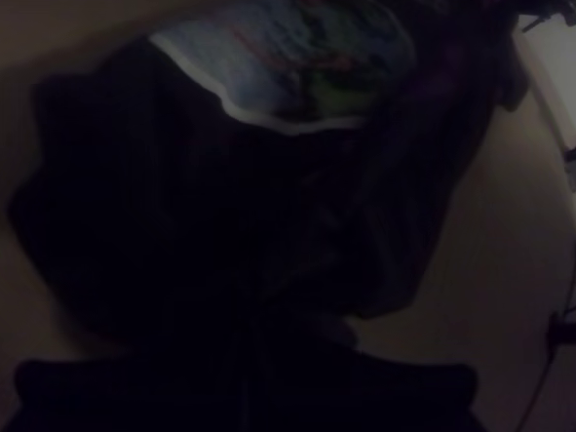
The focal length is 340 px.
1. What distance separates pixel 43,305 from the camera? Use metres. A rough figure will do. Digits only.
0.12
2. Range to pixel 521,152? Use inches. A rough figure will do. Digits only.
14
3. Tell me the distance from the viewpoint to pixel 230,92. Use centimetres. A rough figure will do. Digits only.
16
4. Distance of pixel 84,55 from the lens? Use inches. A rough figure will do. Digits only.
6
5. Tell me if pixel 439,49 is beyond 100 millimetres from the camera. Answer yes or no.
Yes.
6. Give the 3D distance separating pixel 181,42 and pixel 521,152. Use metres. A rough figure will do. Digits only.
0.42
